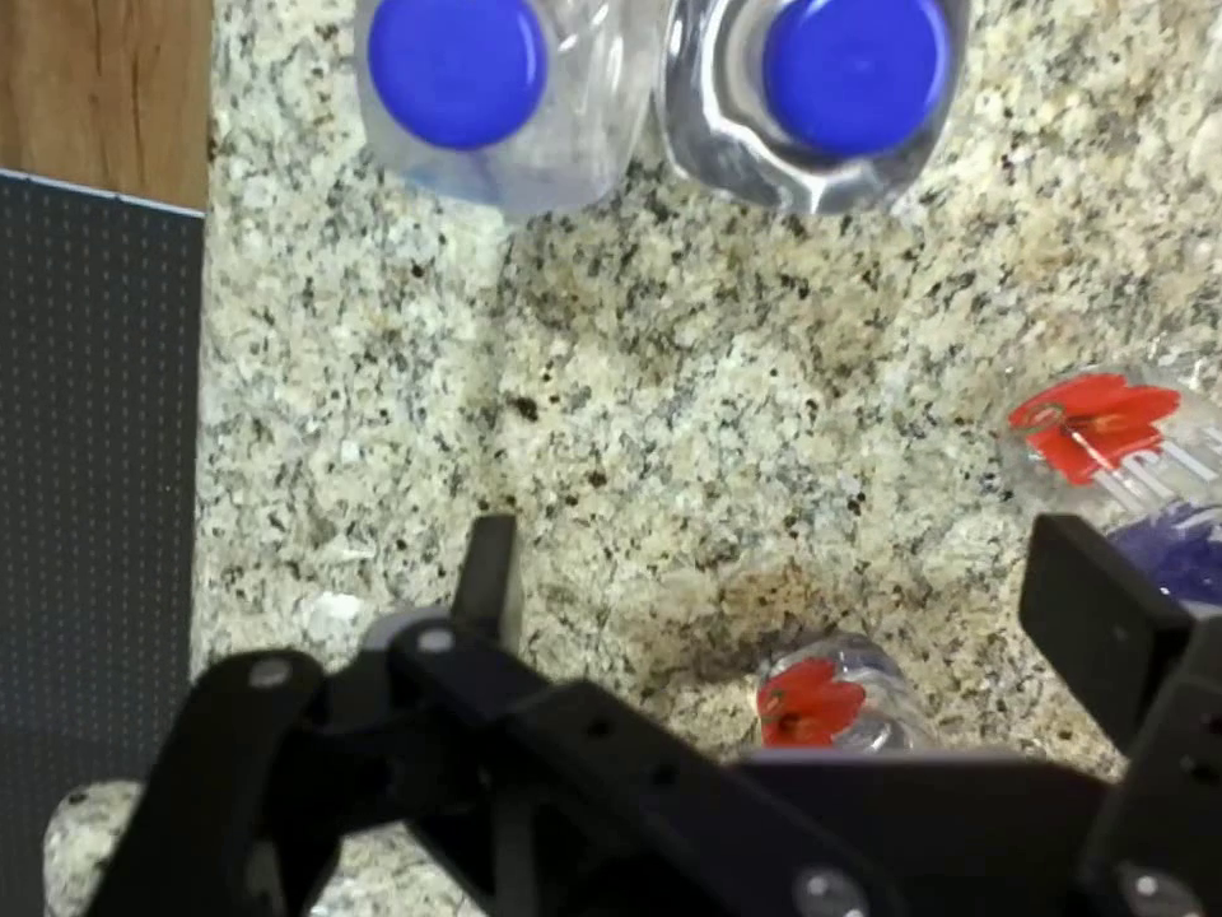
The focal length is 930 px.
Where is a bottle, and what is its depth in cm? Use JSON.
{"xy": [499, 80], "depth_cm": 15.4}
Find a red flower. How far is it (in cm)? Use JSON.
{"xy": [1087, 418], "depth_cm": 31.6}
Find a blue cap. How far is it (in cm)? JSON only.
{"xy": [453, 49], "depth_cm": 15.2}
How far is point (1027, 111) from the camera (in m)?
0.322
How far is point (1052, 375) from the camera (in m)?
0.359
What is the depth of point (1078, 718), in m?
0.422
